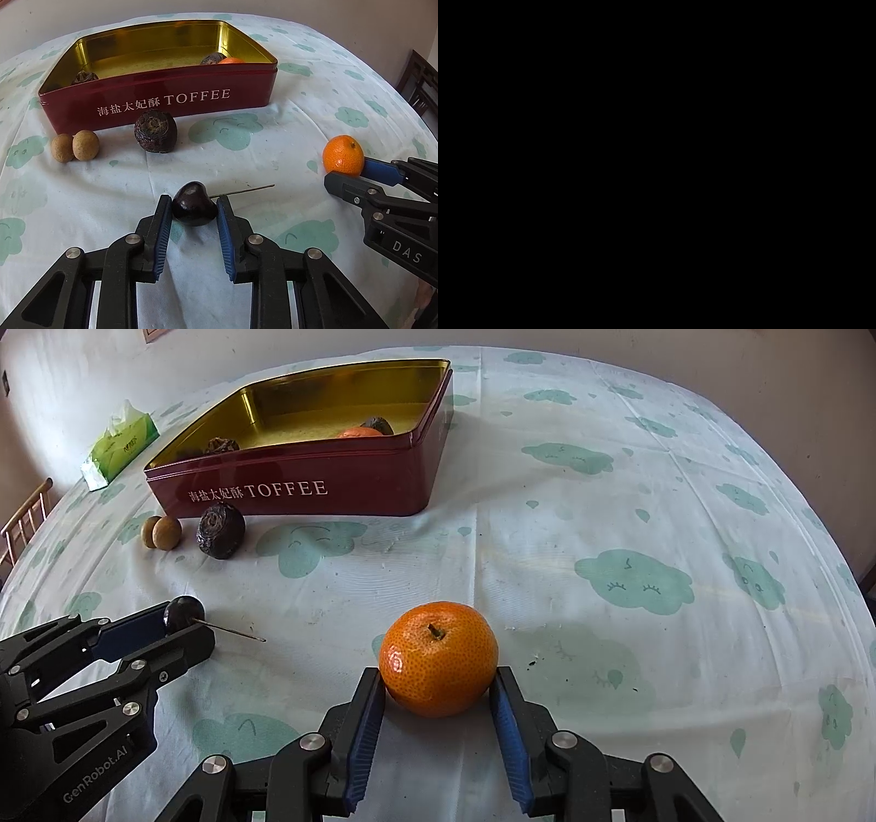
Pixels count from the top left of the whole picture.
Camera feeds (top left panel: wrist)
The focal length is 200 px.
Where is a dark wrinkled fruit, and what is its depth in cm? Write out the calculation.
Position in the image: (155, 131)
Endpoints: (155, 109), (155, 153)
Size in the image = 153 - 109 = 44 px
Actual size ≈ 3.4 cm
Depth = focal length · actual size / size in the image = 200 · 3.4 / 44 = 15.5 cm
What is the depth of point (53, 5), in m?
0.419
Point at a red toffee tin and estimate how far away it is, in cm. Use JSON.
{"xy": [159, 101], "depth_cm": 16.9}
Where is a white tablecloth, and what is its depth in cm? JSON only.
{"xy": [257, 156], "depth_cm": 15.8}
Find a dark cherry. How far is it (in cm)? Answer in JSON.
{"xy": [193, 205], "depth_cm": 10.8}
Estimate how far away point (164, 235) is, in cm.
8.7
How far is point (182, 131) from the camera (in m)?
0.175
